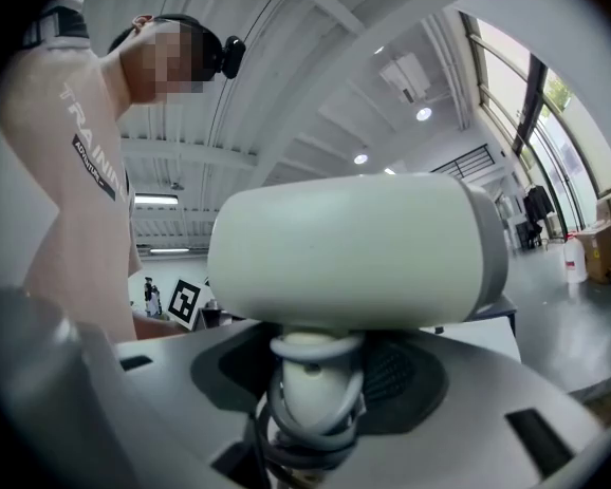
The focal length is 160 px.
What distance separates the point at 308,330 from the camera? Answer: It's 7.2 cm away.
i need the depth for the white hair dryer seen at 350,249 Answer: About 5.4 cm from the camera.
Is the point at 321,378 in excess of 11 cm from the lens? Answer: no
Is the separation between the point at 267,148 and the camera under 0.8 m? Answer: no
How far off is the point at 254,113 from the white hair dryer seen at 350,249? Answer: Straight line: 204.0 cm.
